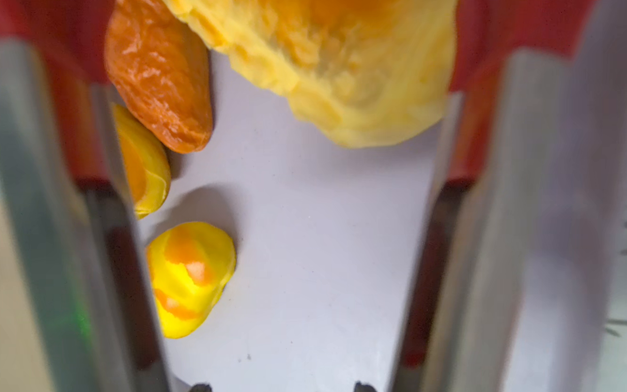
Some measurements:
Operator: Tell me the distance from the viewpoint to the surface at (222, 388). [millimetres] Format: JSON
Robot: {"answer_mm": 210}
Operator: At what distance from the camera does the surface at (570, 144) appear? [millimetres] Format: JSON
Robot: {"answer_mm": 101}
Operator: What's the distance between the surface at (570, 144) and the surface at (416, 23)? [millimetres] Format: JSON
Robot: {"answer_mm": 59}
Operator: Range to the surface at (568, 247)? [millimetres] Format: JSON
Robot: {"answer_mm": 104}
